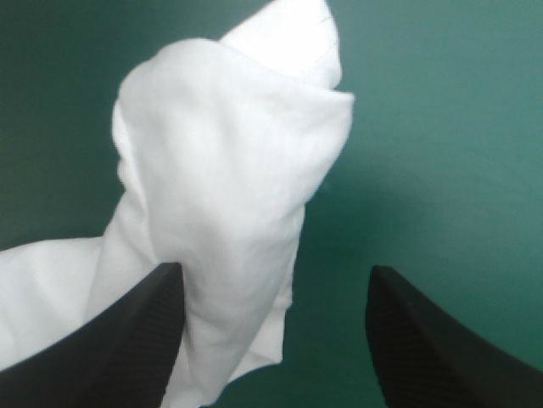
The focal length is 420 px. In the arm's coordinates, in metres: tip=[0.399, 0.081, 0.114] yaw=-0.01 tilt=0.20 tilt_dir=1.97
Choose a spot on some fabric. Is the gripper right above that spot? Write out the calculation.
Fabric: pixel (232, 125)
Where the gripper would land: (275, 294)
Gap right in the picture ≈ -0.010 m
Gap up in the picture ≈ 0.049 m
Picture right, in the arm's axes = (cos(yaw), sin(yaw)) = (cos(-0.01), sin(-0.01)) = (1.000, -0.010)
Picture up, in the arm's axes = (-sin(yaw), cos(yaw)) = (0.010, 1.000)
Move = gap right * picture right + gap up * picture up = -0.010 * (1.000, -0.010) + 0.049 * (0.010, 1.000) = (-0.010, 0.049) m
New position = tip + move = (0.399, 0.081) + (-0.010, 0.049) = (0.389, 0.130) m
Distance to move = sqrt((-0.010)^2 + 0.049^2) = 0.050 m
Lined up (within 0.02 m)? 0.050 >= 0.02, so no
